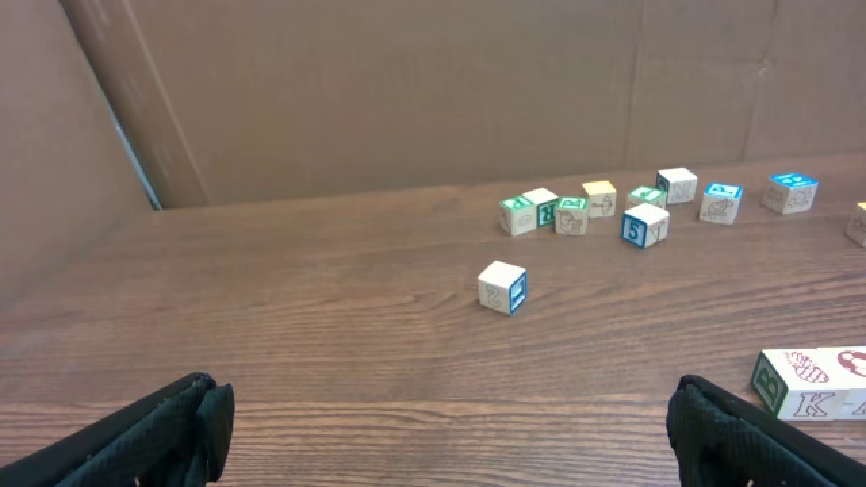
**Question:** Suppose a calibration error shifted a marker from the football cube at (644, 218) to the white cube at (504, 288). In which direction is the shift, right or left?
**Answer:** Left

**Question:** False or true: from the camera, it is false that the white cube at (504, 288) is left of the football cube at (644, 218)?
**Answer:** False

